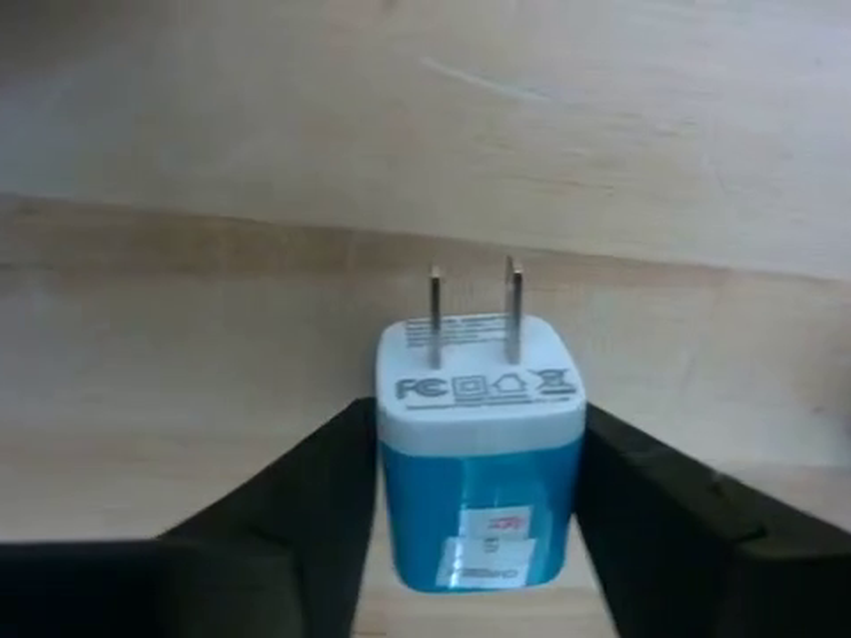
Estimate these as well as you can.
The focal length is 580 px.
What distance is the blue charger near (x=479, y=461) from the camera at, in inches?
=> Approximately 3.4 inches.
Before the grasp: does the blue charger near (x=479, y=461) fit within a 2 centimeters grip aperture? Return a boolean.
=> False
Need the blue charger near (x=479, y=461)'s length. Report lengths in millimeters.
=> Approximately 48 millimeters.
